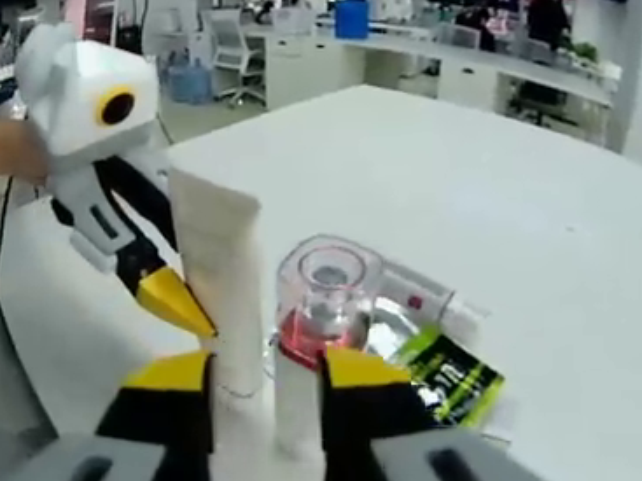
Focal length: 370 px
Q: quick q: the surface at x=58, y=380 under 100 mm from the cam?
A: no
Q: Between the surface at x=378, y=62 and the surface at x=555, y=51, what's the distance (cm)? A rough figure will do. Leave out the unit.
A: 176
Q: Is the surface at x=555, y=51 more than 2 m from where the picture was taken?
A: yes
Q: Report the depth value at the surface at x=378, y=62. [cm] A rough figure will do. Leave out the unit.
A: 286
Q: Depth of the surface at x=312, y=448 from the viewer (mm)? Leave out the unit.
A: 219
